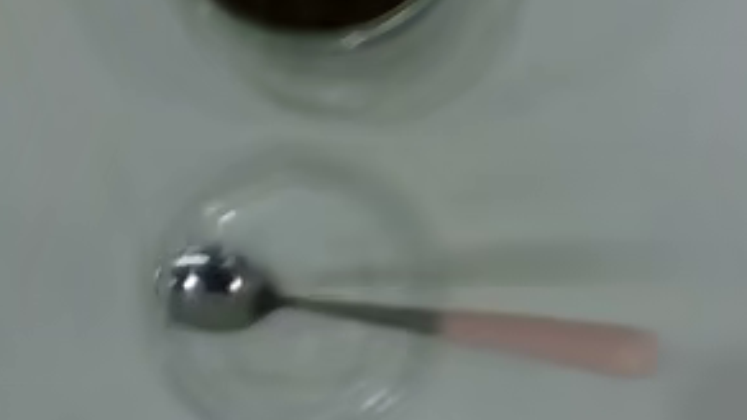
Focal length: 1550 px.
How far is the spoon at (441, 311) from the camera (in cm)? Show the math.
Physical size ≈ 14.7 cm
Opposite edges: (159, 283), (651, 333)
Size in pixels = √((651 − 159)² + (333 − 283)²) = 495 px
Depth = focal length × physical size / size in pixels = 1550 × 14.7 / 495 = 46.0 cm
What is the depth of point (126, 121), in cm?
48.4
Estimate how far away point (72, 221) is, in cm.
48.1
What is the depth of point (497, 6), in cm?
47.1
